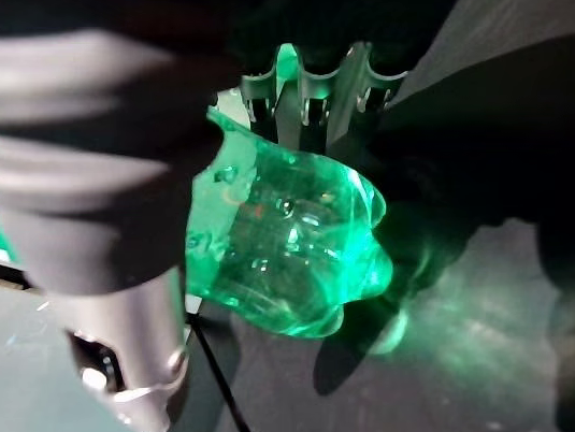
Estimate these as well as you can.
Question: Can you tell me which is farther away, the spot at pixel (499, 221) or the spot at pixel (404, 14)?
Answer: spot at pixel (499, 221)

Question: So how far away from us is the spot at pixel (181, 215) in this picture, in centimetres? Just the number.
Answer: 6.3

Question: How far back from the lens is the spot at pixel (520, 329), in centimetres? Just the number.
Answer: 8.8

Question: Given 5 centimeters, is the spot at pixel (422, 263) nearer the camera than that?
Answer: No.

